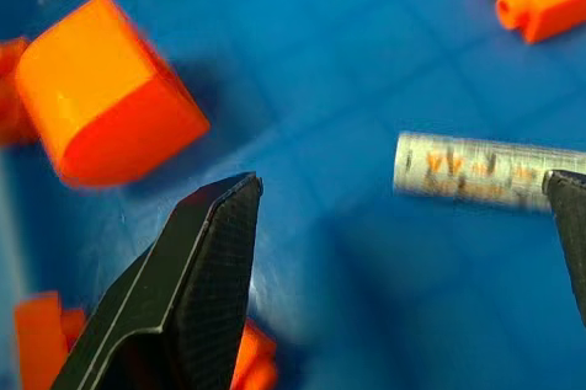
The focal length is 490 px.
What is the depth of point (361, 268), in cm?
11.7
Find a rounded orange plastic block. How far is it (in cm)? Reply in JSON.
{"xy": [102, 97], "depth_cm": 11.2}
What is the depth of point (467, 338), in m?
0.11
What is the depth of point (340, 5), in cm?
15.1
